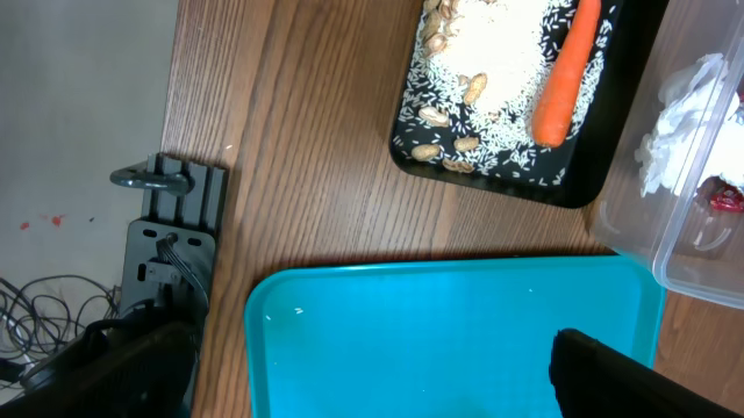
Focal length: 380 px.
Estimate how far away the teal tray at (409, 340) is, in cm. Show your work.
True size ≈ 41.5 cm
Edge pixels: (247, 345), (656, 334)
Apparent size = √((656 - 247)² + (345 - 334)²) = 409 px
Depth = focal length · true size / apparent size = 380 · 41.5 / 409 = 38.6 cm
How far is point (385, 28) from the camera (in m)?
0.31
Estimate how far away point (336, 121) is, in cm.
32.4
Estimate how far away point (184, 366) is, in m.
0.09
